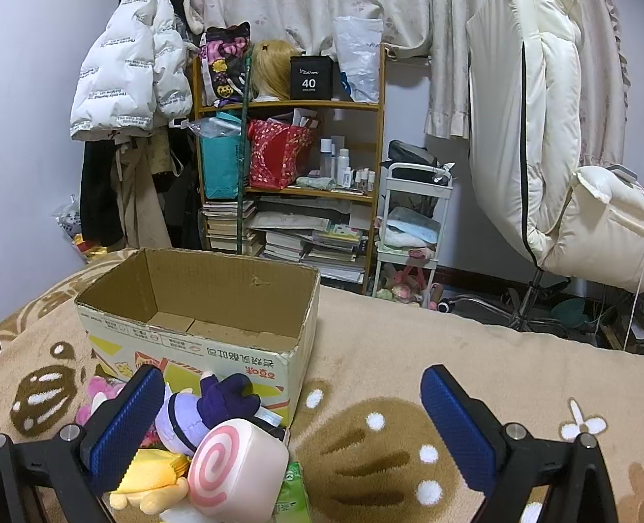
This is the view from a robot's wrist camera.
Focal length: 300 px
Q: Give me the direct distance from pixel x=371, y=250 to the open cardboard box at x=196, y=342. Round it.
A: 93 centimeters
Q: Give me the direct distance from the pink swirl roll cushion at x=235, y=470 to the yellow plush at x=151, y=474. Round it.
A: 6 centimeters
Q: Give me the direct distance from the green tissue pack at x=285, y=518 to the purple plush at x=210, y=410. Round it.
A: 11 centimeters
Q: Give me the direct distance from pixel x=477, y=271 to pixel x=173, y=419. Round it.
A: 140 centimeters
Q: Give me the direct distance from pixel x=366, y=345 to pixel x=494, y=393. Round it.
A: 19 centimeters
Q: Give me the direct distance from pixel x=401, y=261 to pixel x=244, y=38. Round it.
A: 99 centimeters
Q: Looking at this photo, what's the depth of the yellow plush at x=151, y=474? Round it.
A: 15 centimeters
